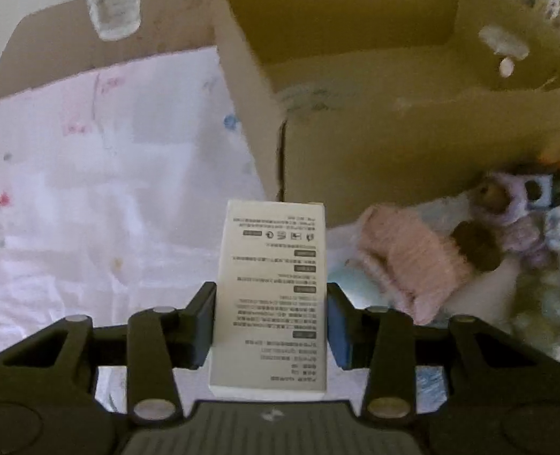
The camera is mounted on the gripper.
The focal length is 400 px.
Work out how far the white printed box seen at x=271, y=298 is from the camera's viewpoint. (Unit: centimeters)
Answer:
13.4
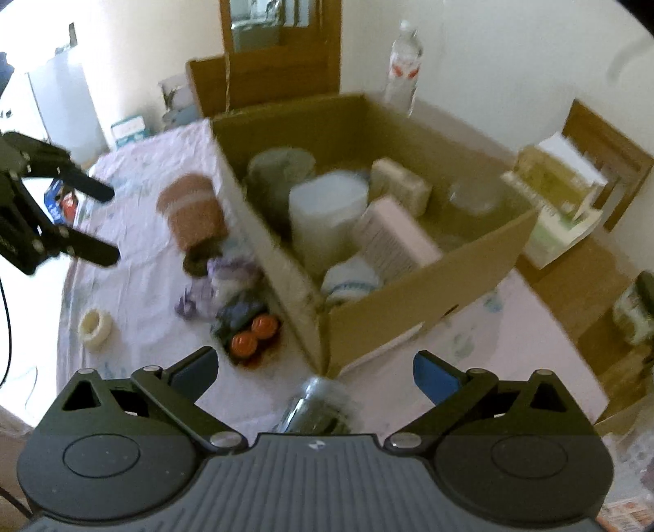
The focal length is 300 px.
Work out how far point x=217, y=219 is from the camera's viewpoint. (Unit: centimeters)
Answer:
31.3
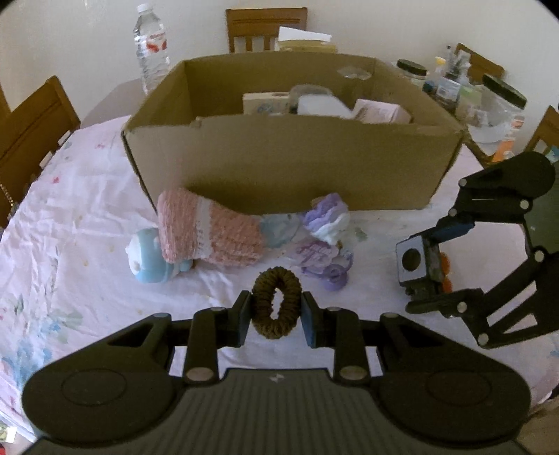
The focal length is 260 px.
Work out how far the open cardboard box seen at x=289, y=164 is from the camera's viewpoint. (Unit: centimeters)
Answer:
19.8
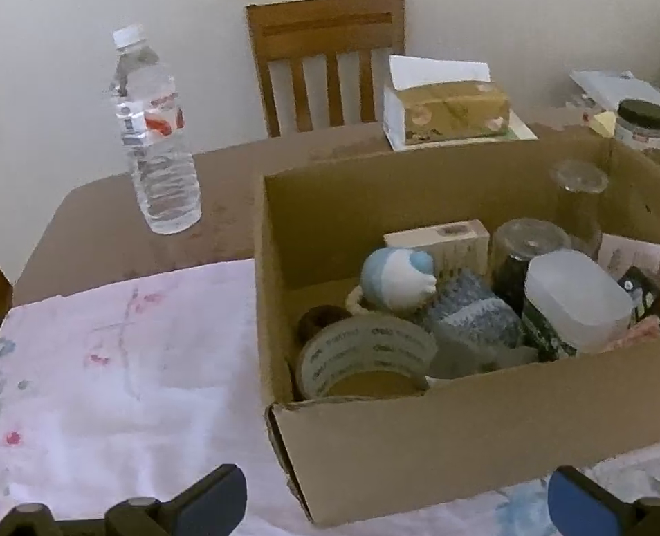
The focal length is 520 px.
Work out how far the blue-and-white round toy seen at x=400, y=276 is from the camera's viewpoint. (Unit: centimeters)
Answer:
33.0
